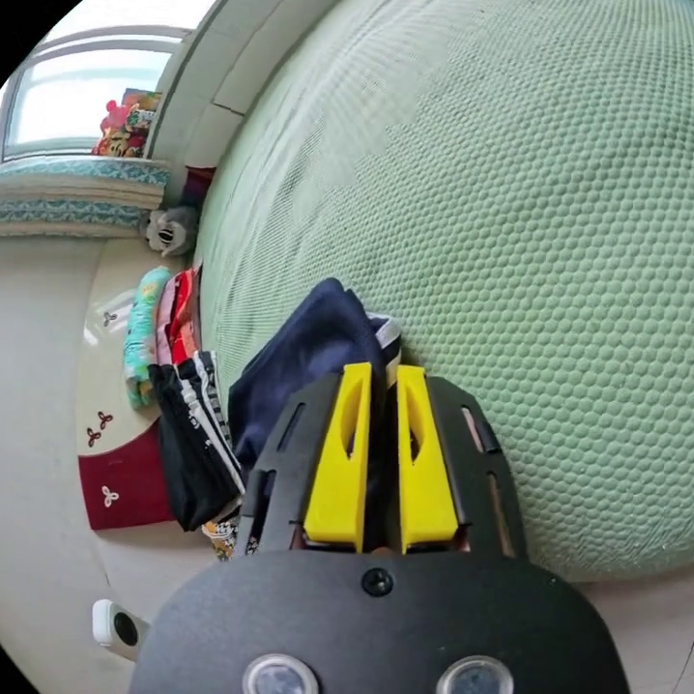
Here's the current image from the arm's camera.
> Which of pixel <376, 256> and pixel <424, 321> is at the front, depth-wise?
pixel <424, 321>
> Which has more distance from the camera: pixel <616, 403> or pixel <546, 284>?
pixel <546, 284>
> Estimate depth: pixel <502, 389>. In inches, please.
approximately 6 in
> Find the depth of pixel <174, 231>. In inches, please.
approximately 54 in
